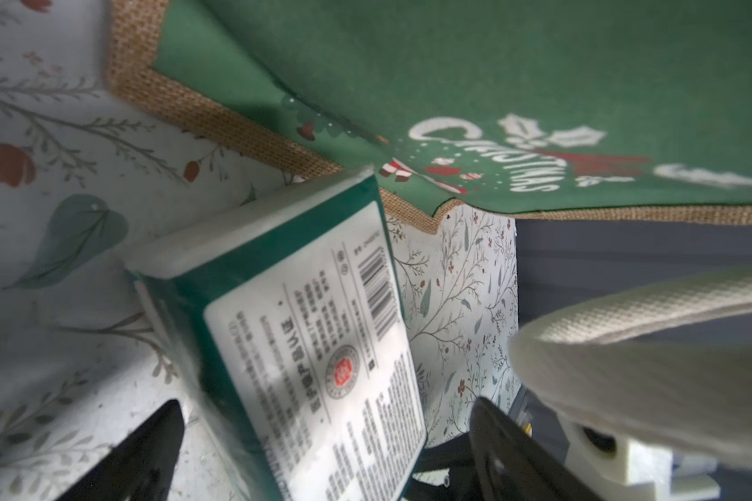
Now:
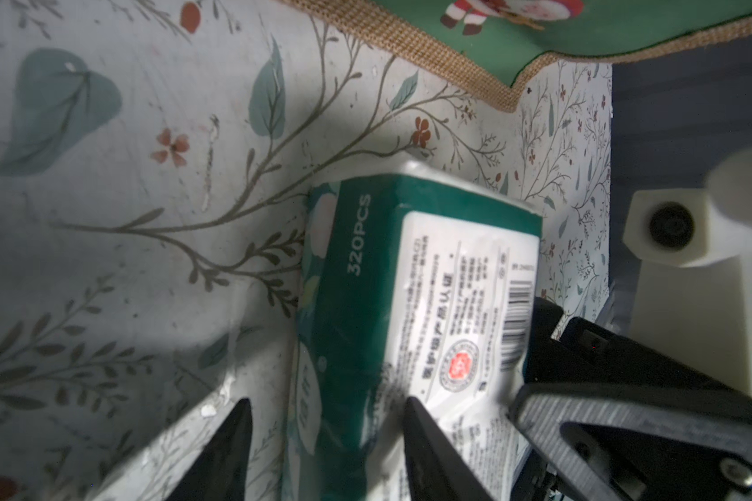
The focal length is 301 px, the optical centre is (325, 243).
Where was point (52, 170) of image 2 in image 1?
[61, 283]
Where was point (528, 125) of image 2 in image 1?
[447, 243]
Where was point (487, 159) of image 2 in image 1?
[414, 269]
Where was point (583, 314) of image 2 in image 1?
[498, 402]
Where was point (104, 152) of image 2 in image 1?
[105, 269]
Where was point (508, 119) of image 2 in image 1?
[431, 238]
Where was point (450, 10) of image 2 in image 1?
[386, 166]
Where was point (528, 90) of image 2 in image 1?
[447, 217]
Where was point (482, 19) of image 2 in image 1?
[409, 174]
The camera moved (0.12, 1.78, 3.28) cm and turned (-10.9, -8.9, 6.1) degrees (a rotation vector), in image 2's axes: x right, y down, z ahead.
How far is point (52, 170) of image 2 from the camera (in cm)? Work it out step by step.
In image 1: (61, 283)
Lens distortion: small
Corrected for the turn = (61, 283) rotated by (10.9, 8.9, -6.1) degrees = (139, 246)
Shift in x = 139 - 52 = 87 px
Pixels from centre = 139 - 325 = -186 px
Depth = (focal length × move right - pixels from centre × move ahead) / shift = (301 × 0.12 - (-186) × 3.28) / 87 = (36.12 - (-610.08)) / 87 = 646.2 / 87 = 7.4 cm
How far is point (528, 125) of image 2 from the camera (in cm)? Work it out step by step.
In image 1: (447, 243)
Lens distortion: small, but non-square pixels can throw off triangulation
Depth by eye ≈ 24.3 cm
